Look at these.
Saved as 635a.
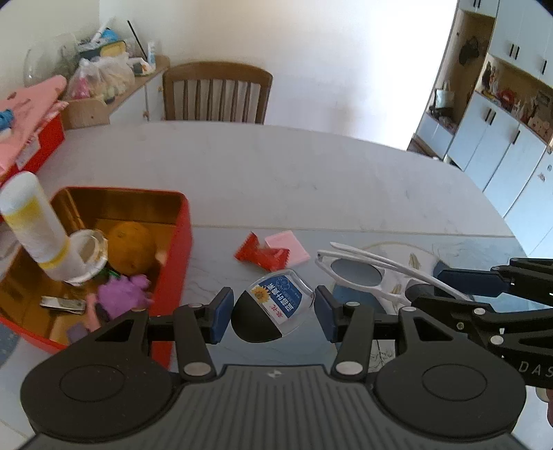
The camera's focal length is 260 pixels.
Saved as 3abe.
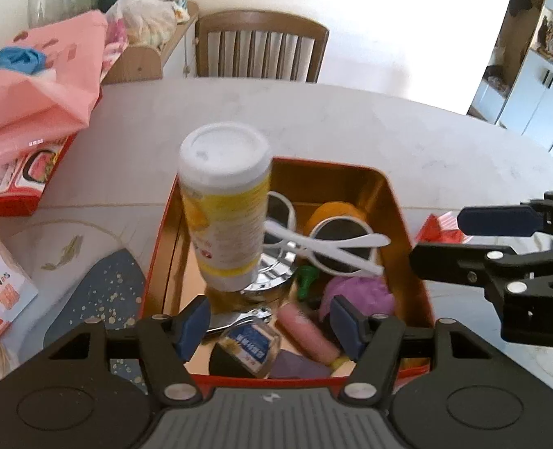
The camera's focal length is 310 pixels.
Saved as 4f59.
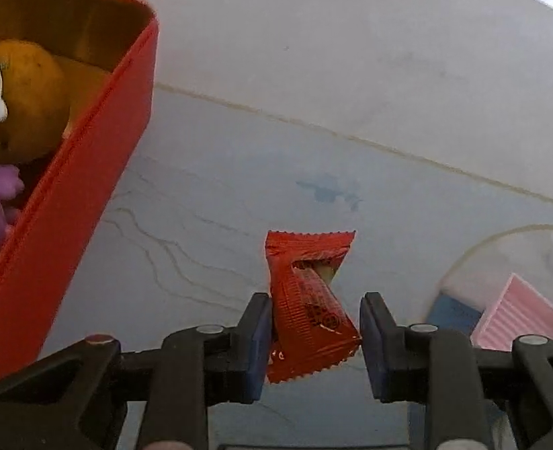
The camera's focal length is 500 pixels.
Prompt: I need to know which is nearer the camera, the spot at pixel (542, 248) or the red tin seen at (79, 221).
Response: The red tin seen at (79, 221).

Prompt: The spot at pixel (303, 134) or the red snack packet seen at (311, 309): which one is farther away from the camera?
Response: The spot at pixel (303, 134).

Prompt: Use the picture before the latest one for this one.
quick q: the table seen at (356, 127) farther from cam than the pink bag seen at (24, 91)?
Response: Yes.

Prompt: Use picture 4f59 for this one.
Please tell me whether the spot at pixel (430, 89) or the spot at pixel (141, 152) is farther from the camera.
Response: The spot at pixel (430, 89).

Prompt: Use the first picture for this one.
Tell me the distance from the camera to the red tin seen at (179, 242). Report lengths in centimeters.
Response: ~23 cm.

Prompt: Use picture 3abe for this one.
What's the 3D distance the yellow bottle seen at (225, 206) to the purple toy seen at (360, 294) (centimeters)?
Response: ~11 cm.

